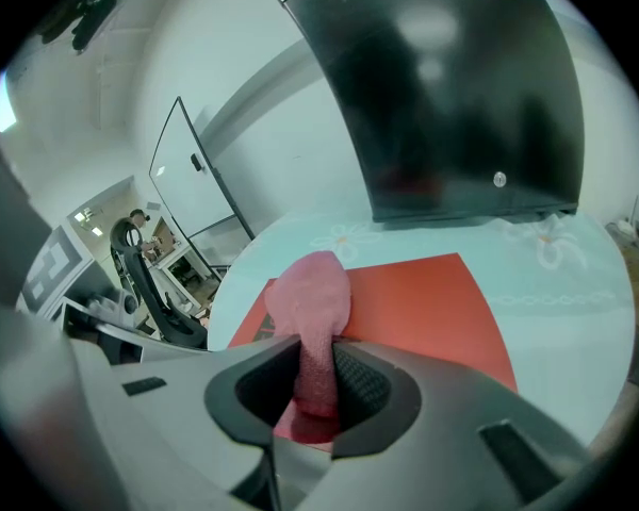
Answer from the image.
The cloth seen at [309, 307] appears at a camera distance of 4.4 in.
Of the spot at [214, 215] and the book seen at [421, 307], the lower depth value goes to the book seen at [421, 307].
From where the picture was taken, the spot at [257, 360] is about 2.5 in away.
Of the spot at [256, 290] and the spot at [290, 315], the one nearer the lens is the spot at [290, 315].
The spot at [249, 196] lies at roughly 46.6 in from the camera.
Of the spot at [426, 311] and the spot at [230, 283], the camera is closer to the spot at [426, 311].
